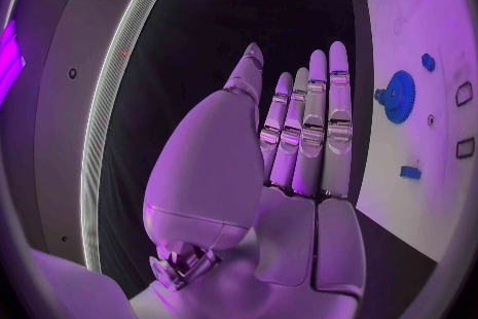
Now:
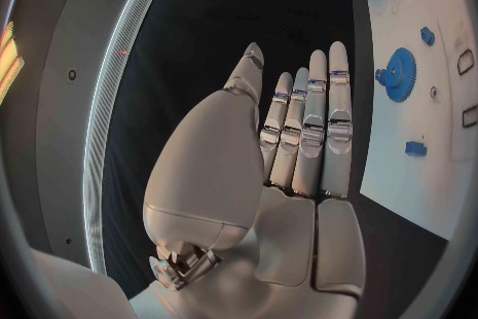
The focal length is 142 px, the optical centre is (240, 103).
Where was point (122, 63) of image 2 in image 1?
[123, 64]
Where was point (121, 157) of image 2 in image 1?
[120, 158]
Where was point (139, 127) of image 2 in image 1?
[138, 128]
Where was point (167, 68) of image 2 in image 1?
[167, 71]
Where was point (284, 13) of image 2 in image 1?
[285, 22]
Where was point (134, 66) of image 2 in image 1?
[135, 67]
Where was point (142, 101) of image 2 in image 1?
[142, 103]
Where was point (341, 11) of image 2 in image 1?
[343, 21]
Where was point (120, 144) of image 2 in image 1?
[119, 144]
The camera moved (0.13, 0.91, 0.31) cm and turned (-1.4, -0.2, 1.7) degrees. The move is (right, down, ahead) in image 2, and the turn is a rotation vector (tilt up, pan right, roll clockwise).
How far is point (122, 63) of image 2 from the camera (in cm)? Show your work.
Match in image 1: (123, 64)
Lens distortion: too large to triangulate
Depth ≈ 101.9 cm
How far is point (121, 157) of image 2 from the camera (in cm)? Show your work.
Match in image 1: (120, 158)
Lens distortion: too large to triangulate
Depth ≈ 82.8 cm
